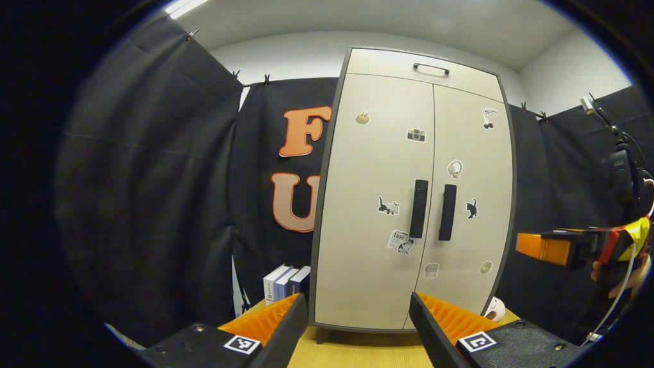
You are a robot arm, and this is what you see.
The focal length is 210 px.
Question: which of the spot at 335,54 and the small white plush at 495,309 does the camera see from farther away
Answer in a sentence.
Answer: Between the spot at 335,54 and the small white plush at 495,309, the one lying at greater depth is the spot at 335,54.

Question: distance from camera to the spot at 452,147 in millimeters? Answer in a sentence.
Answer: The picture puts the spot at 452,147 at a depth of 432 mm.

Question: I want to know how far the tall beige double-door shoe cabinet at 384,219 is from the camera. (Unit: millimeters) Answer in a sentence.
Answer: The tall beige double-door shoe cabinet at 384,219 has a depth from the camera of 449 mm.

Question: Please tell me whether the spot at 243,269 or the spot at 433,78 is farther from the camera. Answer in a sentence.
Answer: Seen from the camera, of the spot at 243,269 and the spot at 433,78 the further one is the spot at 243,269.

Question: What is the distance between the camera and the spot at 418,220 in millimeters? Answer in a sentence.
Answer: The camera's distance to the spot at 418,220 comes out to 402 mm.

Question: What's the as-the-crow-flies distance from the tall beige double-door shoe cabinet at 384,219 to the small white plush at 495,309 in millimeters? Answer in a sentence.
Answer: The direct distance between the tall beige double-door shoe cabinet at 384,219 and the small white plush at 495,309 works out to 633 mm.

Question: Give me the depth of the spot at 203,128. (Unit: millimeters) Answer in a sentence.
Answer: Looking through the camera, the spot at 203,128 is about 845 mm away.

